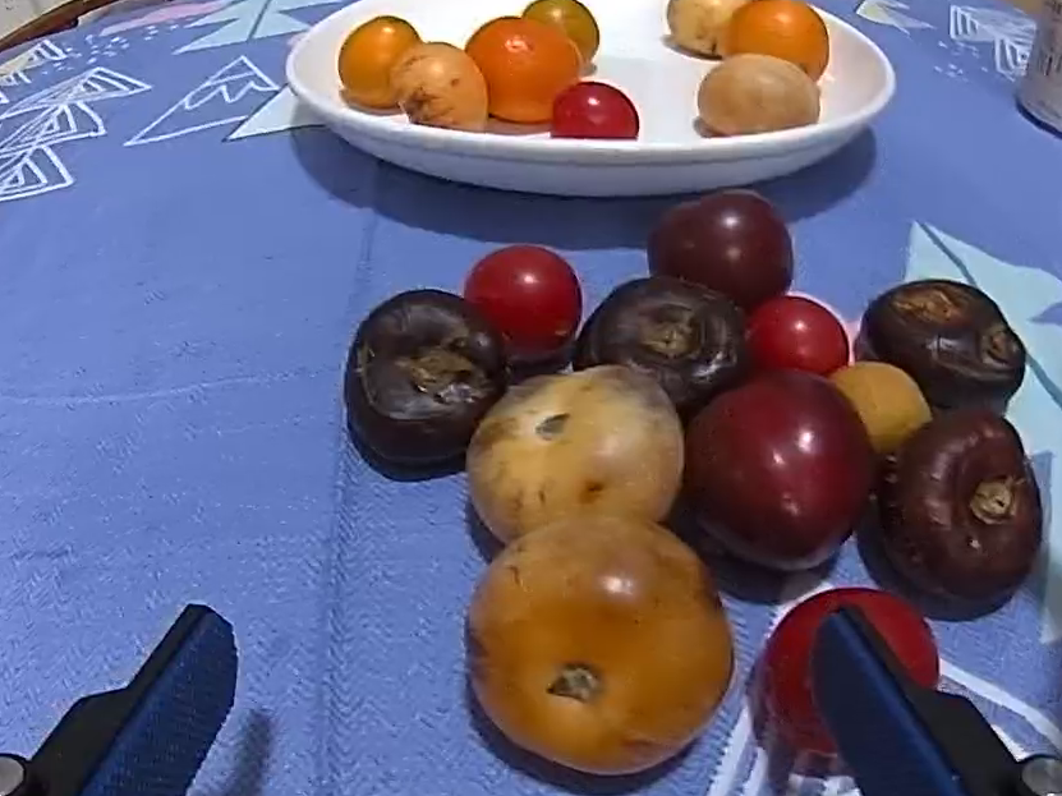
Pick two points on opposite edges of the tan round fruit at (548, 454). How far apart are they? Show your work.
Real size ≈ 4.2 cm
Edge pixels: (468, 465), (681, 437)
Size in pixels = √((681 - 468)² + (465 - 437)²) = 215 px
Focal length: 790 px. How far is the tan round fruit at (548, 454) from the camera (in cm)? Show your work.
Depth = focal length · real size / size in pixels = 790 · 4.2 / 215 = 15.4 cm
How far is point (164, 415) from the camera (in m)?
0.20
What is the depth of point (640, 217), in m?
0.26
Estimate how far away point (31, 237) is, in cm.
27.6
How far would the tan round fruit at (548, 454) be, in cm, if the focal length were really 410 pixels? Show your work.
Depth = focal length · real size / size in pixels = 410 · 4.2 / 215 = 8.0 cm
